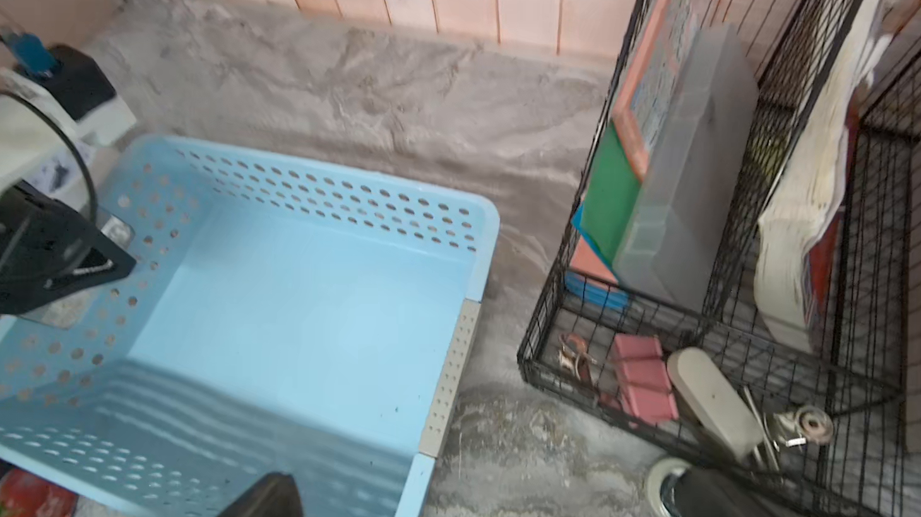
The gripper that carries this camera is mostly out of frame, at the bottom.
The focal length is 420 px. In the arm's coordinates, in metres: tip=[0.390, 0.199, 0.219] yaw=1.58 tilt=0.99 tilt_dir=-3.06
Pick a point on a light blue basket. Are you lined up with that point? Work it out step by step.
Light blue basket: at (273, 348)
Where the gripper would land if lowered straight down: (534, 510)
Error right in the picture ≈ -0.204 m
Error up in the picture ≈ 0.103 m
Picture right, in the arm's axes = (cos(yaw), sin(yaw)) = (cos(1.58), sin(1.58)) = (-0.009, 1.000)
Picture up, in the arm's axes = (-sin(yaw), cos(yaw)) = (-1.000, -0.009)
Move = error right · picture right + error up · picture up = -0.204 · (-0.009, 1.000) + 0.103 · (-1.000, -0.009) = (-0.101, -0.205) m
Target = tip + move = (0.390, 0.199) + (-0.101, -0.205) = (0.289, -0.006) m
Length of the move = √((-0.101)² + (-0.205)²) = 0.229 m
Lined up (within 0.02 m)? 0.229 ≥ 0.02, so no
